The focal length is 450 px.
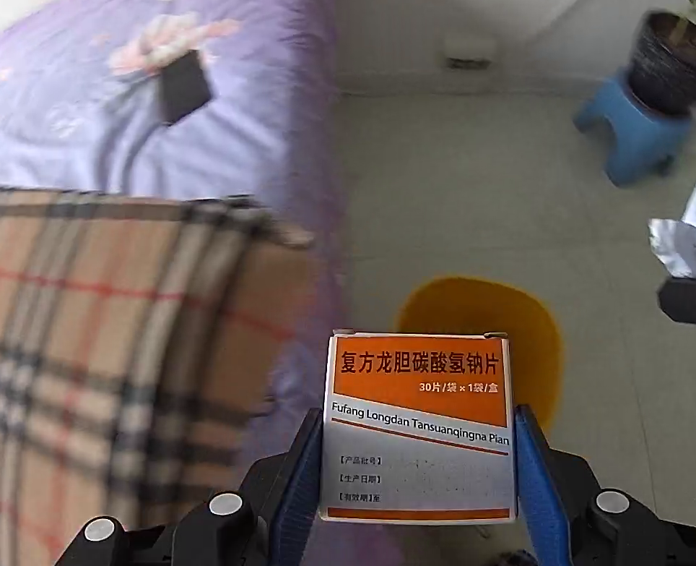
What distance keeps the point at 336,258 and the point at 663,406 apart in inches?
31.43

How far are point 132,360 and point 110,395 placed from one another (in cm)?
1.5

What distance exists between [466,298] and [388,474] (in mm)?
490

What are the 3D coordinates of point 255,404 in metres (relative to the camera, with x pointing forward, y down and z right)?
(0.154, 0.043, -0.034)

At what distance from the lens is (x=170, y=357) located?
0.455 feet

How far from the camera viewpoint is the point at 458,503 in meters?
0.096

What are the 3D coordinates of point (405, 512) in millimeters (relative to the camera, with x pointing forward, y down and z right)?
(96, 55, 12)

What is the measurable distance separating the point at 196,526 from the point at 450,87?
4.206 ft

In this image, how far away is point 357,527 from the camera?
38.7cm

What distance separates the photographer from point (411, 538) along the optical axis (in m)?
0.709

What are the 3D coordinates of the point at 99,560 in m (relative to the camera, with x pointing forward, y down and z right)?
(0.055, 0.044, -0.044)

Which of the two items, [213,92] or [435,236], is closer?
[213,92]

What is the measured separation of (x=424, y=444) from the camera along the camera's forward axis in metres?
0.103

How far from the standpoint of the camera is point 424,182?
104.4 cm

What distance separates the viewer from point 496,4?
90.0 cm

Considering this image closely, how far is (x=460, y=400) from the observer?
10.8 centimetres

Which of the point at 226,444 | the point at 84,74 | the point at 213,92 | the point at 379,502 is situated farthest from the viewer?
the point at 84,74

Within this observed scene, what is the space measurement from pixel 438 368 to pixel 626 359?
93.2 cm

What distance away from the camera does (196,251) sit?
0.154 meters

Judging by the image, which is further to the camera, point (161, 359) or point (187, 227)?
point (187, 227)

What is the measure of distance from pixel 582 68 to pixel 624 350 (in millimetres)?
821

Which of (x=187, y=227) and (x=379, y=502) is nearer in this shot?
(x=379, y=502)

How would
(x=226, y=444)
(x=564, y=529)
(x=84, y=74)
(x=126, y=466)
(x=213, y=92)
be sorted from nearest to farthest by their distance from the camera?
(x=564, y=529) → (x=126, y=466) → (x=226, y=444) → (x=213, y=92) → (x=84, y=74)
